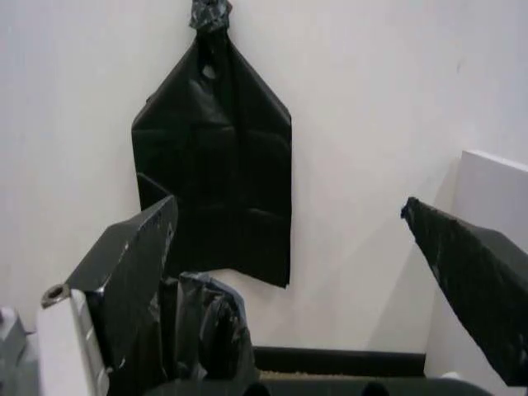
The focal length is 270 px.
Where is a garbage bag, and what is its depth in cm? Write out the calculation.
Position in the image: (211, 132)
Endpoints: (133, 142), (290, 143)
Size in the image = sqrt((290 - 133)^2 + (143 - 142)^2) = 157 px
Real size: about 29.2 cm
Depth = focal length * real size / size in the image = 270 * 29.2 / 157 = 50.2 cm
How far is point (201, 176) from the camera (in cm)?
53.1
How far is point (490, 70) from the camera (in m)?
0.477
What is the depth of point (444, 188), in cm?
53.0
